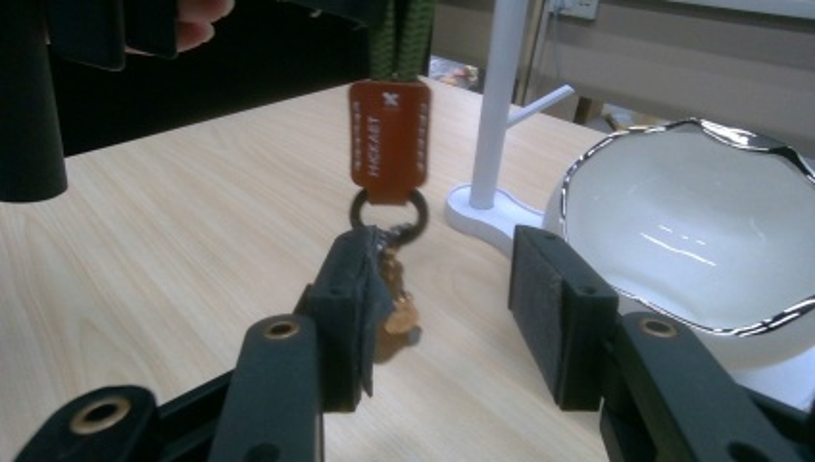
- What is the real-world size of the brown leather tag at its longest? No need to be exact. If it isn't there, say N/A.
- 0.04 m
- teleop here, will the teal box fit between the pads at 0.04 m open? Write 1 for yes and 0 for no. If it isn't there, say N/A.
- N/A
